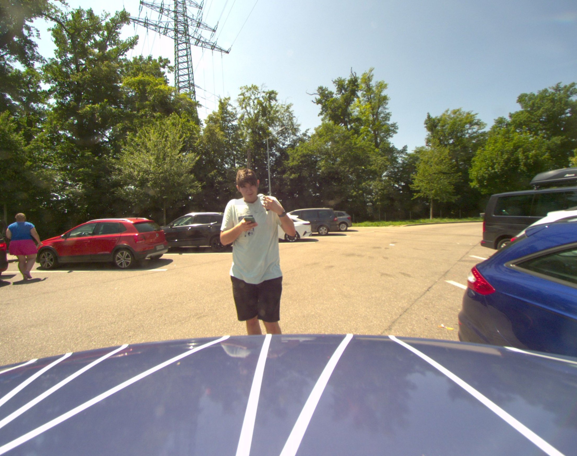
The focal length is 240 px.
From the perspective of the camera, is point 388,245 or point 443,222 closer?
point 388,245

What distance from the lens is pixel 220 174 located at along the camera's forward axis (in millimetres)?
24727

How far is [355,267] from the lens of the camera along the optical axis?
7.21 metres

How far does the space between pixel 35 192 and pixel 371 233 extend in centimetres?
1963

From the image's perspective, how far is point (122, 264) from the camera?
6.45 m

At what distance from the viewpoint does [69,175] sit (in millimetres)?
21032

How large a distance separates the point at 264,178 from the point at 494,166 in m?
24.4

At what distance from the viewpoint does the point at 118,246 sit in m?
6.48

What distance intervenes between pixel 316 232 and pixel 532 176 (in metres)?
27.0

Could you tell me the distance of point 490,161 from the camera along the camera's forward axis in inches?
1048

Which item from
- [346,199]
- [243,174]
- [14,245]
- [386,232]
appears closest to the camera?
[14,245]

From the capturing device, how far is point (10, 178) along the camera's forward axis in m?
10.4

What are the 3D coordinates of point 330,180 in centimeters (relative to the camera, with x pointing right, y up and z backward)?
(485, 568, -2862)

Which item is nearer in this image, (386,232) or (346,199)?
(386,232)

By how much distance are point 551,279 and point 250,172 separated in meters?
28.1

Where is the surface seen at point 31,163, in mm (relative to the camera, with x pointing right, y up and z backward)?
(-13384, 3375, -11252)

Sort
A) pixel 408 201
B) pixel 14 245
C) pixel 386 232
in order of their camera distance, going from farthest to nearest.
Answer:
pixel 408 201, pixel 386 232, pixel 14 245

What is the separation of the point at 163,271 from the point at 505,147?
3328cm

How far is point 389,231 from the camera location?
17463 mm

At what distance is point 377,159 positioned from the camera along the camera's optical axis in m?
27.6

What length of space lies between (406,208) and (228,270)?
37535 millimetres

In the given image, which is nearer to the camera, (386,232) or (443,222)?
(386,232)

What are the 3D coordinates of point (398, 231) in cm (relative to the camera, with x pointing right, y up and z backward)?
(787, -18, -1795)
